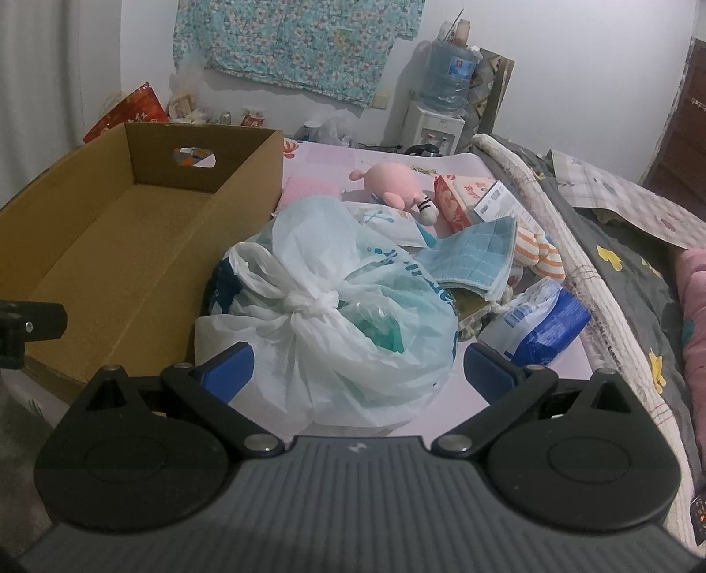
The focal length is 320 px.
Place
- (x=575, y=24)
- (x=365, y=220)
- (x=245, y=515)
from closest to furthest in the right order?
(x=245, y=515), (x=365, y=220), (x=575, y=24)

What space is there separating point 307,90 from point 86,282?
68.12 inches

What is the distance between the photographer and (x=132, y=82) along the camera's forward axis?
111.5 cm

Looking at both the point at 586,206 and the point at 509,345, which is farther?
the point at 586,206

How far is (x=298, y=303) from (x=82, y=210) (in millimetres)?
401

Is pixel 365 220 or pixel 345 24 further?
pixel 345 24

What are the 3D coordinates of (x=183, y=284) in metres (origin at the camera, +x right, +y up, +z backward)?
(-0.129, -0.013, -0.221)

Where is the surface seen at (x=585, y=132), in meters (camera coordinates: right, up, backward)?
(1.607, 0.955, -1.779)

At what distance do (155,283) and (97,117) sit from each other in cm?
158.4

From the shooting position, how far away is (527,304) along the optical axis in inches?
13.39

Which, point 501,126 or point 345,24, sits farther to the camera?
point 501,126

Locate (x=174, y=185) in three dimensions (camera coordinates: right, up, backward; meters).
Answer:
(-0.295, 0.131, -0.465)

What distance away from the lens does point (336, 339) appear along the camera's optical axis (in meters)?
0.204

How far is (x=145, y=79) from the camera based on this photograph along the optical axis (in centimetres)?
123.1

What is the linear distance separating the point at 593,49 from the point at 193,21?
8.159 ft

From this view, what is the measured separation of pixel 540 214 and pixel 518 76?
162.8 centimetres

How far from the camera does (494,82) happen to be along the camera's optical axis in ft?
5.020

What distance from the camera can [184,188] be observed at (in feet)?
1.526

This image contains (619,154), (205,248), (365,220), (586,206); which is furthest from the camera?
(619,154)

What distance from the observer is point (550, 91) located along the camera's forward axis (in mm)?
1616

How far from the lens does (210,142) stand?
0.420 meters

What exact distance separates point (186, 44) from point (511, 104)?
196.9cm

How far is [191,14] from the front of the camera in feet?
4.163
